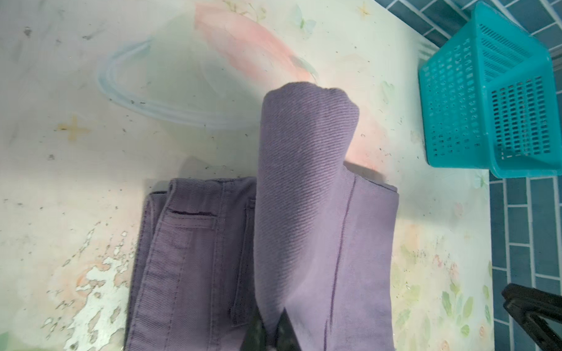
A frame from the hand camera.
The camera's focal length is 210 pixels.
### Can you tell how far point (336, 159) is from the camera? In cm, please.
9.7

### Give me the depth of point (399, 236). In cm, please.
37.9

### Taking point (217, 208) as the closer one, how much farther is point (219, 51)? In cm, please.
4.9

### How far is point (217, 208) located from point (31, 337)? In cm, please.
17.7

### How far does point (112, 91) lie from the point of view of this shot? In cm, please.
19.9

